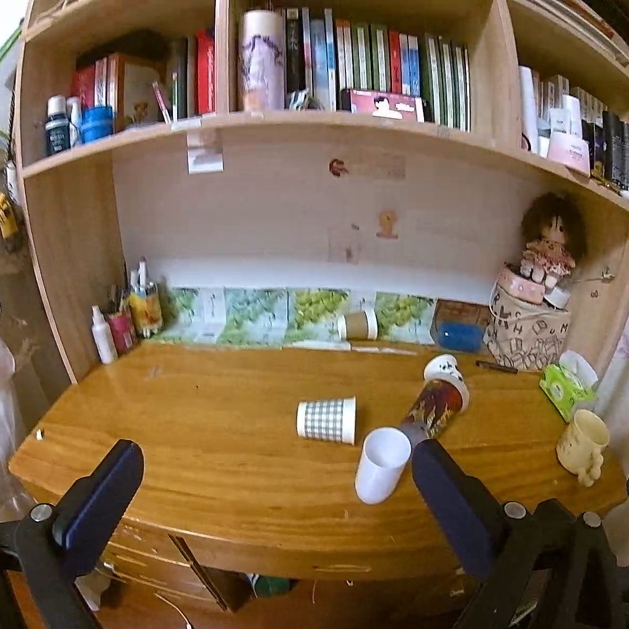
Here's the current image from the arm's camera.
**Locate the wooden desk and estimate the distance from the camera (centimetres).**
(190, 419), 52.1 centimetres

**Looking at this photo, what's the depth of the white plastic cup?**
Approximately 36.2 centimetres

**Is a brown paper cup visible? Reply YES or NO.**
YES

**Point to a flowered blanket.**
No flowered blanket in this image

